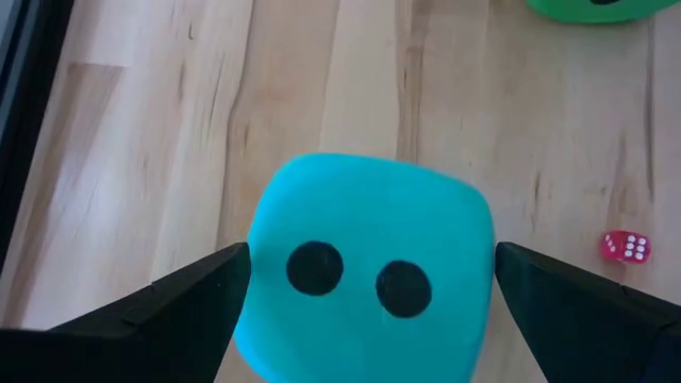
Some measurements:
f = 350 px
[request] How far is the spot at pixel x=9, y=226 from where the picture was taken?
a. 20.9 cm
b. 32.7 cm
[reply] a
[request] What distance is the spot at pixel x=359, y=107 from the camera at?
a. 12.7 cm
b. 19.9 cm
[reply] b
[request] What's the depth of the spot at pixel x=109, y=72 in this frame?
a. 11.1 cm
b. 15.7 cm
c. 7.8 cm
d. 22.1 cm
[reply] d
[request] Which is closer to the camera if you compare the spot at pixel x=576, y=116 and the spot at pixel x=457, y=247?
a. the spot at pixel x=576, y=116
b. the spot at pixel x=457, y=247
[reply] b
